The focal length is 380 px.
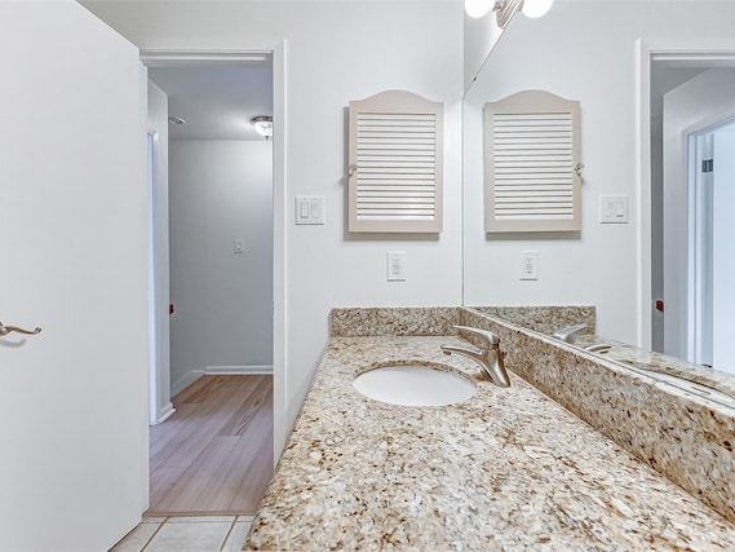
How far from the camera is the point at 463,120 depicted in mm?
1530

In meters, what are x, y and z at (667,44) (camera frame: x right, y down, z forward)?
(0.43, -0.33, 0.55)

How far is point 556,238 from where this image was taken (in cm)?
92

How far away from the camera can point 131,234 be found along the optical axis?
58.2 inches

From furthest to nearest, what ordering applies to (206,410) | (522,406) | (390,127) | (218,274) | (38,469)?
(218,274)
(206,410)
(390,127)
(38,469)
(522,406)

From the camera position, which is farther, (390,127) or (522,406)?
(390,127)

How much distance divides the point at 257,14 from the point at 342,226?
883mm

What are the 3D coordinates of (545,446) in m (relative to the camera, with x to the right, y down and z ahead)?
(0.26, 0.25, 0.57)

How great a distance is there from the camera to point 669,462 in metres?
0.49

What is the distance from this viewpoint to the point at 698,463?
45 cm

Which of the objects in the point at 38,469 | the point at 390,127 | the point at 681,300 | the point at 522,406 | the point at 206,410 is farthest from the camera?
the point at 206,410

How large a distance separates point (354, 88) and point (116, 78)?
87 centimetres

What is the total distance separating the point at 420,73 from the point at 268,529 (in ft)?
5.20

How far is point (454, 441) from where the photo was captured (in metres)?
0.58

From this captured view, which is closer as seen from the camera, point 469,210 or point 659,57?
point 659,57

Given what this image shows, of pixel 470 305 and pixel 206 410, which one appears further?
pixel 206 410

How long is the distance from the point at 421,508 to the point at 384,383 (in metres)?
0.67

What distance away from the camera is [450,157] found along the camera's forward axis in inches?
60.5

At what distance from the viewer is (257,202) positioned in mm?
3709

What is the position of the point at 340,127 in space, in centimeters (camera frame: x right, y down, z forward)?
(-11, -58, 150)

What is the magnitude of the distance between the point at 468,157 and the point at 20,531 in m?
1.83

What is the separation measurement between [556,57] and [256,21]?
1.16m

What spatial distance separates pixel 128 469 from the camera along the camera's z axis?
146 cm
